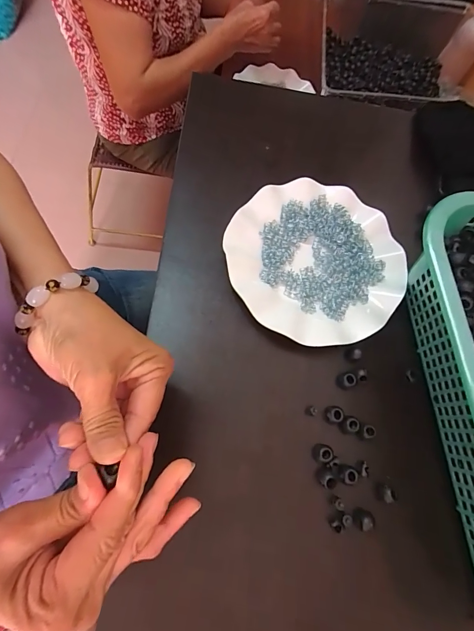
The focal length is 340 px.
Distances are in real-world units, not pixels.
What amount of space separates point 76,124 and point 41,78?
0.215 meters

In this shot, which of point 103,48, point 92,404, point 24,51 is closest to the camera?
point 92,404

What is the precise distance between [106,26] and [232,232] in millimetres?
435

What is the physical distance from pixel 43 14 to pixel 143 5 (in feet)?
4.139

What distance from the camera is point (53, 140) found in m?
1.670

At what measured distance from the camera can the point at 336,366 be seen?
13.61 inches

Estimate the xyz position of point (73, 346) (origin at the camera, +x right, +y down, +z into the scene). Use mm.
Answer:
(-97, 18, 210)

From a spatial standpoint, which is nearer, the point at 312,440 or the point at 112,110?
the point at 312,440

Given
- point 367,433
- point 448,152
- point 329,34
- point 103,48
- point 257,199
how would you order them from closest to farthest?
1. point 367,433
2. point 257,199
3. point 448,152
4. point 103,48
5. point 329,34

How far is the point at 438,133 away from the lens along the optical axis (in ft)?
1.388

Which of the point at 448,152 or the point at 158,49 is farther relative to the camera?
the point at 158,49

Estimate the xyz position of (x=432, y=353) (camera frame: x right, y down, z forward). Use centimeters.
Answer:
(18.5, 3.5, 31.9)

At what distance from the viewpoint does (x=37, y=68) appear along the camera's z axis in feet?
4.913

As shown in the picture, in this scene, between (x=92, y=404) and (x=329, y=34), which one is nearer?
(x=92, y=404)

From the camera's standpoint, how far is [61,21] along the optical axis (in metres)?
0.607

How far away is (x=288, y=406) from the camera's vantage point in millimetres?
334

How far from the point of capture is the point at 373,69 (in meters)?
0.679

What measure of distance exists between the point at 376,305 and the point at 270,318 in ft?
0.371

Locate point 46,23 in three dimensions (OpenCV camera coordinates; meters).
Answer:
(-0.767, -1.186, 1.357)

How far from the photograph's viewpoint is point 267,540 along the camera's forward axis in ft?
0.947

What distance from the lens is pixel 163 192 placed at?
1.094m

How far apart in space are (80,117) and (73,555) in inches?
74.05

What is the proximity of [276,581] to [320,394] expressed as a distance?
0.154m
